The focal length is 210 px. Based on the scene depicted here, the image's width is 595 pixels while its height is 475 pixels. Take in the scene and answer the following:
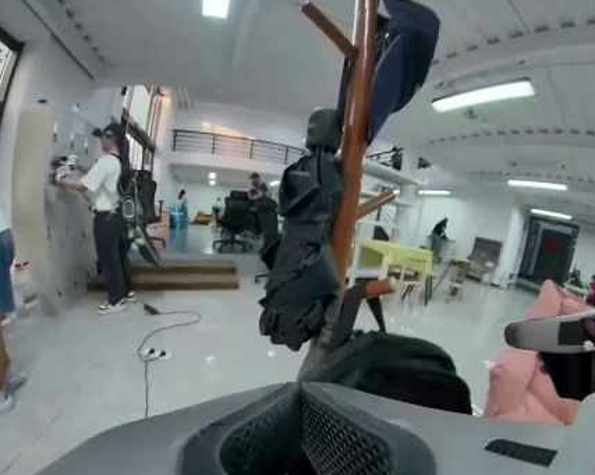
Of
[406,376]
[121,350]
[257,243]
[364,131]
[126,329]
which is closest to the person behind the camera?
[406,376]

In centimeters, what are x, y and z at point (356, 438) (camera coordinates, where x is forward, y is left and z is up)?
(5.5, -2.3, -7.3)

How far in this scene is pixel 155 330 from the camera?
4.140 ft

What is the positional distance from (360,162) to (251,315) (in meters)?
1.76

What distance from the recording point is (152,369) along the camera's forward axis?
2.906 feet

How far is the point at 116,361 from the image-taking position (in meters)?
0.86

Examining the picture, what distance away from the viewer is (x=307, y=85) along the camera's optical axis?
9.515ft

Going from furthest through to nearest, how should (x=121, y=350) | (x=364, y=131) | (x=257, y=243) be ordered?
1. (x=257, y=243)
2. (x=121, y=350)
3. (x=364, y=131)

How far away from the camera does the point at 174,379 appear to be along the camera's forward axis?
0.86 m

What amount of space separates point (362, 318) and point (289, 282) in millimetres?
1971

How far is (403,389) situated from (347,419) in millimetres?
193

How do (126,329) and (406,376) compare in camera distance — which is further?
(126,329)

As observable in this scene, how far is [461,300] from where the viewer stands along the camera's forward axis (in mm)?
2927

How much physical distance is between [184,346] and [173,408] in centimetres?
51.8

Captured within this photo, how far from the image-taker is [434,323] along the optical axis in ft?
6.47

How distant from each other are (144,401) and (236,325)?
918mm

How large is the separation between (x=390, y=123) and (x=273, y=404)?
4.28 m

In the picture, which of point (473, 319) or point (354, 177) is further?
point (473, 319)

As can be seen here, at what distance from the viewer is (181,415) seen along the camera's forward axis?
2.22 inches

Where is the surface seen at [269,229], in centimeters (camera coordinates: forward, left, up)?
(257.9, 33.8, 10.6)

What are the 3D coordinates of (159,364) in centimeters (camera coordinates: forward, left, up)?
(94.6, 81.6, -70.7)

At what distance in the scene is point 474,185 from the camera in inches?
169.24

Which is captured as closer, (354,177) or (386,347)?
(386,347)
